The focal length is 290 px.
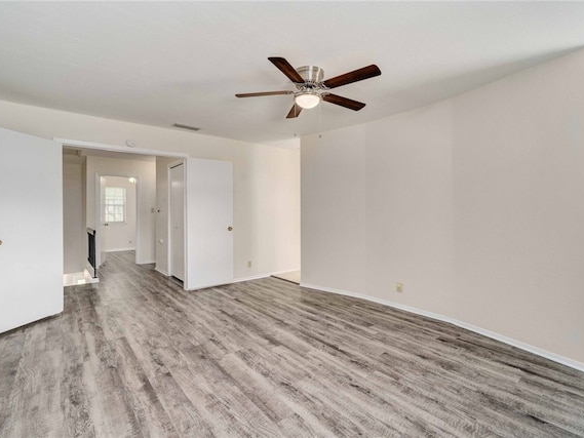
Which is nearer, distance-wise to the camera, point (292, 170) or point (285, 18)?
point (285, 18)

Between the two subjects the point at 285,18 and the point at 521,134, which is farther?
the point at 521,134

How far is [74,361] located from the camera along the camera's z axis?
2416 mm

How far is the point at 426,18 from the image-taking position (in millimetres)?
1948

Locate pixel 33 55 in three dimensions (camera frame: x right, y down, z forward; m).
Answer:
(-2.10, -1.32, 2.31)

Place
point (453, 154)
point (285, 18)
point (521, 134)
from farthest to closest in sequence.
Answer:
point (453, 154) > point (521, 134) > point (285, 18)

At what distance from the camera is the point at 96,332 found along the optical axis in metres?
3.00

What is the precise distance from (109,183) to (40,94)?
656 centimetres

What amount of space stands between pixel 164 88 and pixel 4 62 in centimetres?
125

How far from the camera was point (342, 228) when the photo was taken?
14.7ft

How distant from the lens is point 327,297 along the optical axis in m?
4.34

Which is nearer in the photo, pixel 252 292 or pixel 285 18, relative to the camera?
pixel 285 18

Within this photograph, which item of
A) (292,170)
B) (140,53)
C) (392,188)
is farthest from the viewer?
(292,170)

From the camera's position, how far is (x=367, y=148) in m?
4.17

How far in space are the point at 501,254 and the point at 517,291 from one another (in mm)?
358

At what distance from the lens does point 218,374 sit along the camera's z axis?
2258 millimetres

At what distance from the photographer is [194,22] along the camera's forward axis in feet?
6.35

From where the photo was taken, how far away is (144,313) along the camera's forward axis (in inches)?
142

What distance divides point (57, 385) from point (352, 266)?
3508 mm

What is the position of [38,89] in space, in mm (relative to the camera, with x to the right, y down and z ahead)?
(-2615, -1332, 2941)

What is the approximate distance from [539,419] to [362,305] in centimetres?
224

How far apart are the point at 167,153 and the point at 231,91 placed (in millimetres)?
1943

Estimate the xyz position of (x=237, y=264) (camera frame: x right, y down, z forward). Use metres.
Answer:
(-1.00, 0.82, 5.31)
